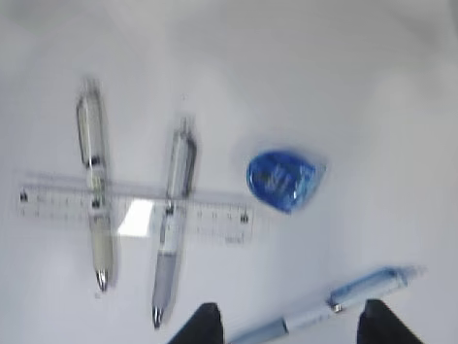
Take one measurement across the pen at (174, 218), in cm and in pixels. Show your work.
Real span ≈ 14.0 cm
Edge pixels: (159, 326), (188, 121)
Span in the image = √((188 − 159)² + (326 − 121)²) = 207 px
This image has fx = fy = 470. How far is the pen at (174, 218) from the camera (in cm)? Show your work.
Distance from the camera = focal length × real span ÷ span in the image = 470 × 14.0 ÷ 207 = 31.8 cm
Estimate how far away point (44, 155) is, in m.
0.33
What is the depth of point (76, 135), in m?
0.33
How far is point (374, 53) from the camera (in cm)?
30.3
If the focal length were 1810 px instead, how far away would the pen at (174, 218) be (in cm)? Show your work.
Distance from the camera = focal length × real span ÷ span in the image = 1810 × 14.0 ÷ 207 = 122.4 cm
